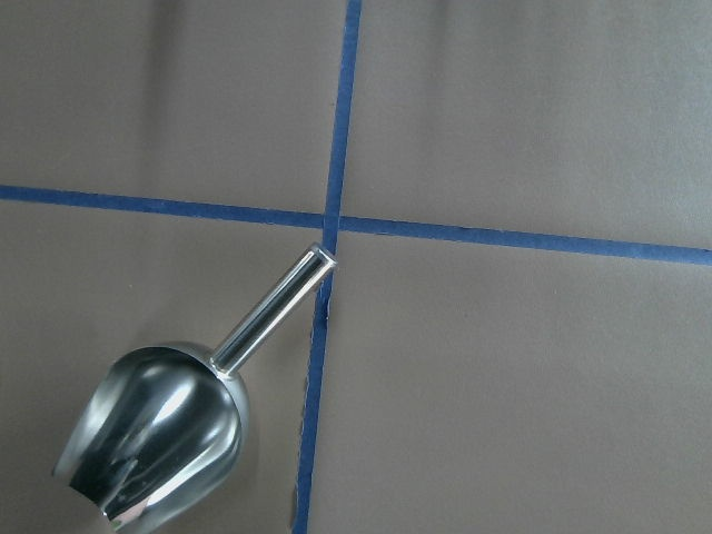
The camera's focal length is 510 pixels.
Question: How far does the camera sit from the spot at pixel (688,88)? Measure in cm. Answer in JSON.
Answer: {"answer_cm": 33.8}

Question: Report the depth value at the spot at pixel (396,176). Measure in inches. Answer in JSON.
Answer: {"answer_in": 13.7}

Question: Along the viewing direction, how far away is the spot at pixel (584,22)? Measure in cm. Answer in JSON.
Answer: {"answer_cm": 34.2}

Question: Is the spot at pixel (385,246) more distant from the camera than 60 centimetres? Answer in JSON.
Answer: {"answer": false}

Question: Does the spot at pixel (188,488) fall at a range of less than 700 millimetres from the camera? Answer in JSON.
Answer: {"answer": true}

